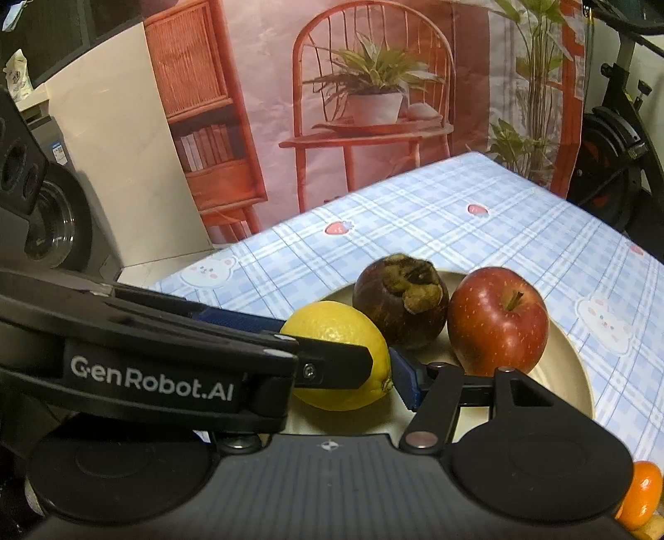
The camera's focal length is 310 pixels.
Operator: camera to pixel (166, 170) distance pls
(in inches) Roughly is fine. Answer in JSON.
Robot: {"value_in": 39}
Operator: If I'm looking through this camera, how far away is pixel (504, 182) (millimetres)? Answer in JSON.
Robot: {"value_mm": 370}
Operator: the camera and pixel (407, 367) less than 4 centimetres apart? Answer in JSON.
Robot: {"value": false}
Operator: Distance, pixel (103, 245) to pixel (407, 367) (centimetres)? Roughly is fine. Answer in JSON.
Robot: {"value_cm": 149}
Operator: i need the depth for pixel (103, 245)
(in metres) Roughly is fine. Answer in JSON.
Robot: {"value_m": 1.14}
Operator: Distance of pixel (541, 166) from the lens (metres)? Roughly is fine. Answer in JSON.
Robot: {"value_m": 0.79}
